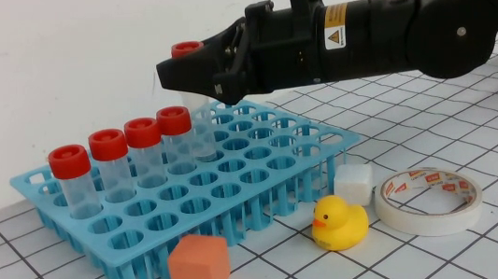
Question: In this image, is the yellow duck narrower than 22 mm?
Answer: no

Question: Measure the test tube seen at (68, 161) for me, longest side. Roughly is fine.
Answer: 63 mm

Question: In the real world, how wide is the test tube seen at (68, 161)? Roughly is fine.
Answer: 24 mm

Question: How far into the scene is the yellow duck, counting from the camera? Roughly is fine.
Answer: 474 mm

